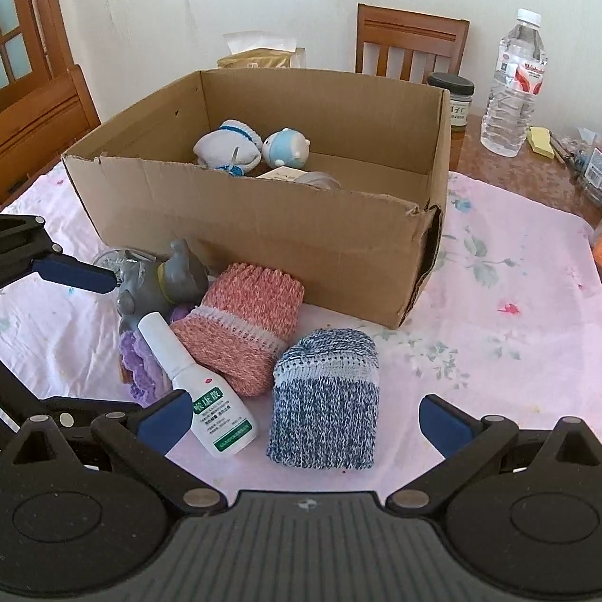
> If each were laid down on its own shelf, which would need the shorter shelf, the cardboard box at [360, 245] or the blue-and-white knitted roll?
the blue-and-white knitted roll
> If this photo were flipped top to bottom, would the white-and-blue plush toy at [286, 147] appear to the left or right of the jar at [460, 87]?
left
> Should I tell someone to clear more table space for the blue-and-white knitted roll than for the cardboard box at [360, 245]?
no
> If a person looks straight into the lens, is the white-and-blue plush toy on their right side relative to the jar?
yes
> If y coordinates were measured upward from the bottom edge of the photo, which of the white-and-blue plush toy or the blue-and-white knitted roll would have the larger y?
the white-and-blue plush toy
